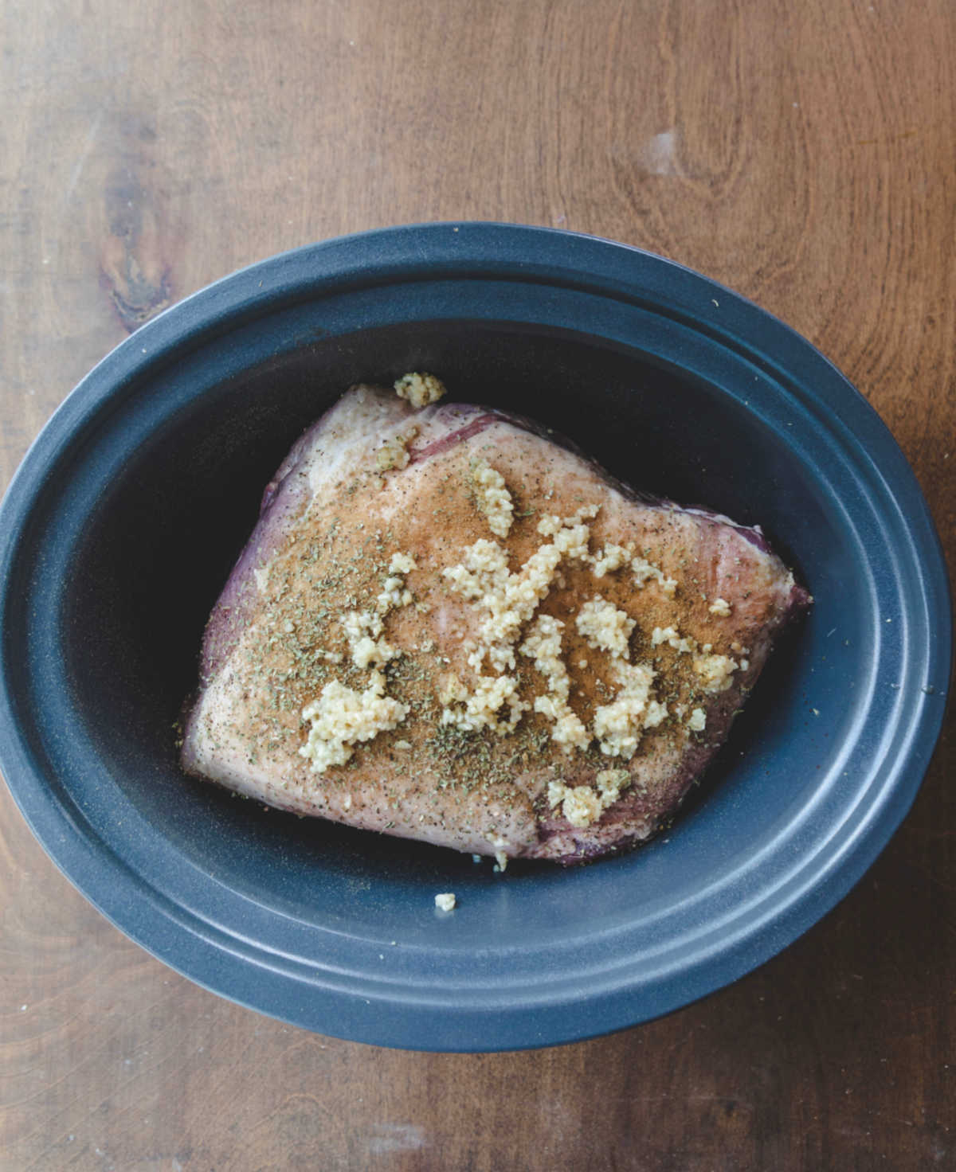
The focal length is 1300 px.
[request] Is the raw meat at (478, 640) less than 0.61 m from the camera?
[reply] Yep.
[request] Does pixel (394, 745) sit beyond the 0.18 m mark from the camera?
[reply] Yep.
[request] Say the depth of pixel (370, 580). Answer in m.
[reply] 0.425 m.
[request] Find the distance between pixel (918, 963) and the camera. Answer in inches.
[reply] 18.8 in.
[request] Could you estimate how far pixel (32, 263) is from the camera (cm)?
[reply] 48.5 cm.
